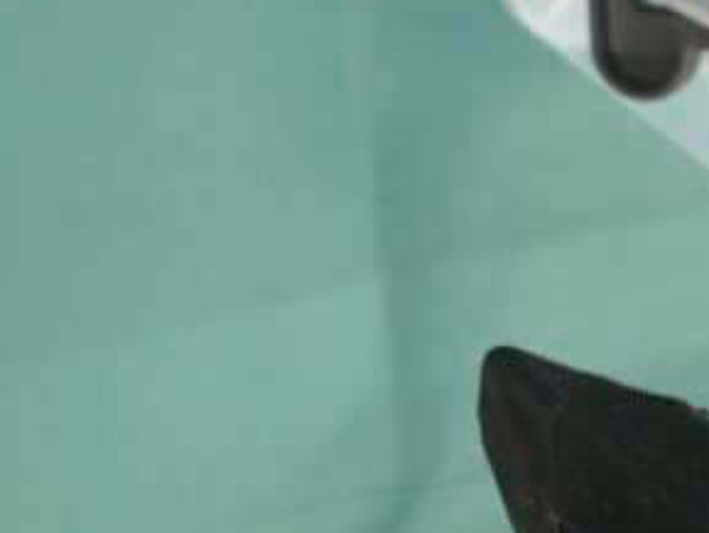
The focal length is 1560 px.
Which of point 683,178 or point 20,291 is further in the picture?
point 683,178

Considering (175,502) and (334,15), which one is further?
(175,502)

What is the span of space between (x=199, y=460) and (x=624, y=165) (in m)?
0.143

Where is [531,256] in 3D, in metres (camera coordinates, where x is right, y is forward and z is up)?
(0.049, 0.442, 0.003)

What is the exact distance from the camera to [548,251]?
17.44 inches

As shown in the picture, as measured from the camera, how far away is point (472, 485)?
0.466m

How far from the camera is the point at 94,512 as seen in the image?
434mm

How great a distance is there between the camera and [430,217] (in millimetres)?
428

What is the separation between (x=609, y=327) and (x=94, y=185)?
157 mm

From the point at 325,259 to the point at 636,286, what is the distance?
3.69 inches

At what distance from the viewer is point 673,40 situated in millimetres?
307

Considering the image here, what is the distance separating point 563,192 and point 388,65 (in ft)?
0.212

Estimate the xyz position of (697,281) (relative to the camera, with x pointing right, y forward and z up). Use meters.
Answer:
(0.098, 0.461, -0.004)

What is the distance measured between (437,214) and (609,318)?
6.5cm

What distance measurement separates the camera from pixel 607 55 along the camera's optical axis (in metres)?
0.317

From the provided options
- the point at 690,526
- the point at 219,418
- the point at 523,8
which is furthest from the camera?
the point at 219,418

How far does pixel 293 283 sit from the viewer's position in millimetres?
424

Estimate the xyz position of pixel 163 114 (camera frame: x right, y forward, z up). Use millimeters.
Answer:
(-48, 395, 39)

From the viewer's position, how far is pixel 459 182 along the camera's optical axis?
1.399 ft

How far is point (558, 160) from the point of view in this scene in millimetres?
433

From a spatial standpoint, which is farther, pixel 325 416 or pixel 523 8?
pixel 325 416

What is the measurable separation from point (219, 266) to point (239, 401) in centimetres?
4.2

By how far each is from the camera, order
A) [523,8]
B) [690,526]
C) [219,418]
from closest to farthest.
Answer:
[690,526] → [523,8] → [219,418]
